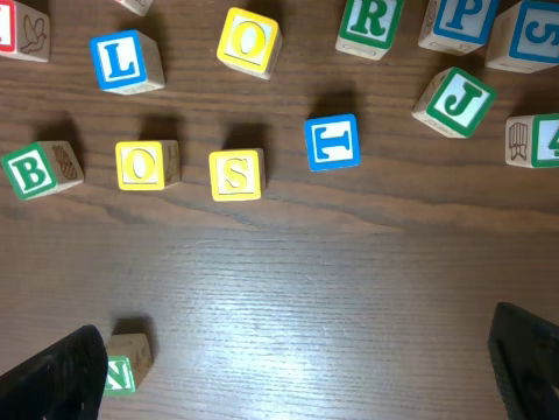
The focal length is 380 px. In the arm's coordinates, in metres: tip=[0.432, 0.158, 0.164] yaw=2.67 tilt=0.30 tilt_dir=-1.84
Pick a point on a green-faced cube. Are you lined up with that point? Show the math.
Green-faced cube: at (546, 138)
Where the gripper would land: (301, 224)
Offset right in the picture ≈ 0.141 m
Offset up in the picture ≈ 0.058 m
Picture right, in the arm's axes = (cos(yaw), sin(yaw)) = (cos(2.67), sin(2.67)) = (-0.891, 0.454)
Picture up, in the arm's axes = (-sin(yaw), cos(yaw)) = (-0.454, -0.891)
Move = offset right × picture right + offset up × picture up = 0.141 × (-0.891, 0.454) + 0.058 × (-0.454, -0.891) = (-0.152, 0.012) m
Target = tip + move = (0.432, 0.158) + (-0.152, 0.012) = (0.280, 0.170) m
Distance to move = √((-0.152)² + 0.012²) = 0.152 m
Lined up (within 0.02 m)? 0.152 ≥ 0.02, so no
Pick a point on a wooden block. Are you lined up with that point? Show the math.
Wooden block: at (7, 27)
Where the gripper would land: (301, 224)
Offset right in the picture ≈ -0.174 m
Offset up in the picture ≈ 0.123 m
Picture right, in the arm's axes = (cos(yaw), sin(yaw)) = (cos(2.67), sin(2.67)) = (-0.891, 0.454)
Picture up, in the arm's axes = (-sin(yaw), cos(yaw)) = (-0.454, -0.891)
Move = offset right × picture right + offset up × picture up = -0.174 × (-0.891, 0.454) + 0.123 × (-0.454, -0.891) = (0.099, -0.189) m
Target = tip + move = (0.432, 0.158) + (0.099, -0.189) = (0.531, -0.031) m
Distance to move = √(0.099² + (-0.189)²) = 0.213 m
Lined up (within 0.02 m)? 0.213 ≥ 0.02, so no
